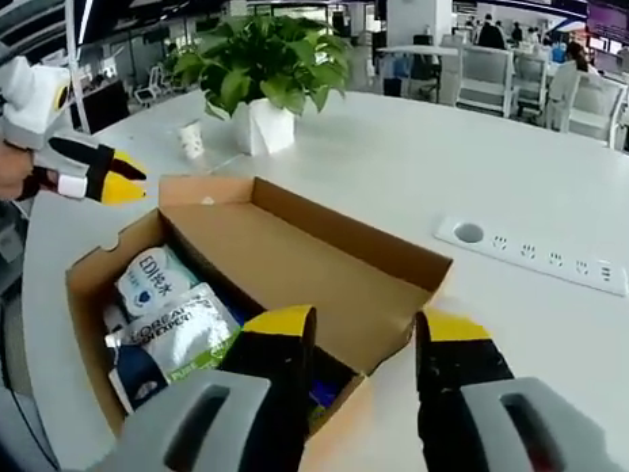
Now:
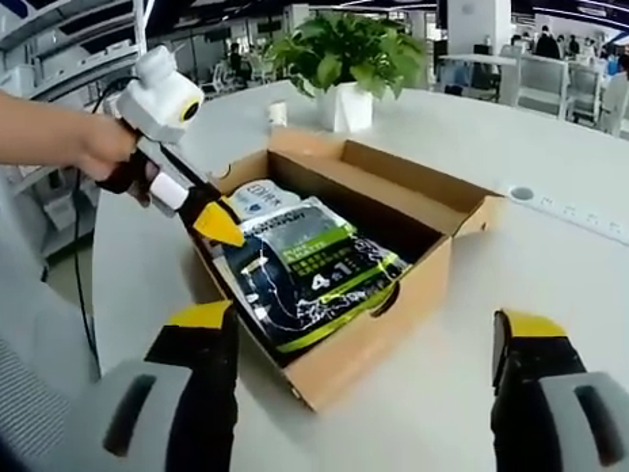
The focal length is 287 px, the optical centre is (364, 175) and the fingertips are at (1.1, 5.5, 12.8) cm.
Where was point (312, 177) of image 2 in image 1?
[198, 253]
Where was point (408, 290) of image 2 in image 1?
[323, 436]
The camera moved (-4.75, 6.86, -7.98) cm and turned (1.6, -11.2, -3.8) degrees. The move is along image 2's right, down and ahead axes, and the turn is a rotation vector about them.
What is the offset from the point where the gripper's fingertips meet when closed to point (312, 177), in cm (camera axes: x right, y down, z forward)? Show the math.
Match in image 1: (198, 253)
Lens distortion: too large to triangulate
Depth by eye: about 32.0 cm
Right of the camera = (x - centre x) * depth / focal length = (312 - 364) * 32.0 / 287 = -5.8 cm
Down from the camera = (y - centre y) * depth / focal length = (177 - 175) * 32.0 / 287 = 0.2 cm
Offset = (right, down, depth) - fingertips = (-5.8, 0.2, 32.0) - (1.1, 5.5, 12.8) = (-6.9, -5.3, 19.2) cm
Would the fingertips close on that exact spot? no
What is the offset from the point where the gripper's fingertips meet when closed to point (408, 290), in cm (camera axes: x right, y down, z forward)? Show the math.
Match in image 1: (323, 436)
Lens distortion: too large to triangulate
Depth by eye: about 18.0 cm
Right of the camera: about 3.0 cm
Down from the camera: about 7.7 cm
Offset = (right, down, depth) - fingertips = (3.0, 7.7, 18.0) - (1.1, 5.5, 12.8) = (1.9, 2.2, 5.2) cm
Would the fingertips close on that exact spot? no
